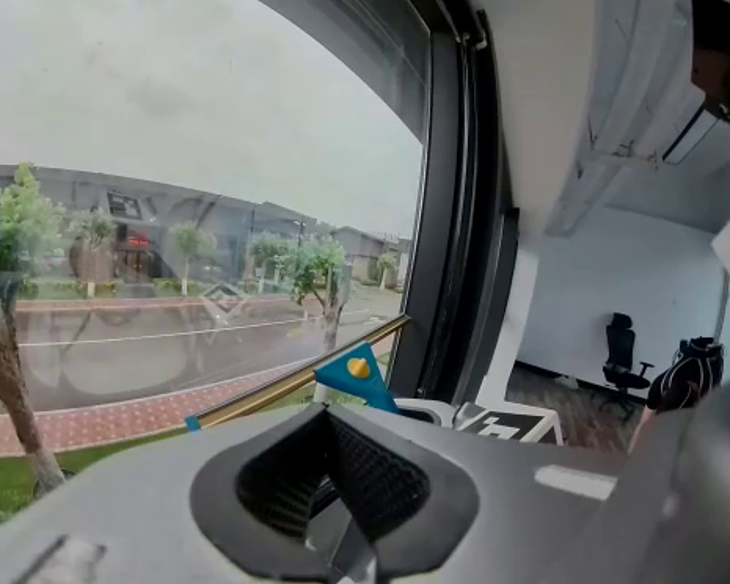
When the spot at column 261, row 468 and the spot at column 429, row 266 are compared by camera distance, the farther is the spot at column 429, row 266.
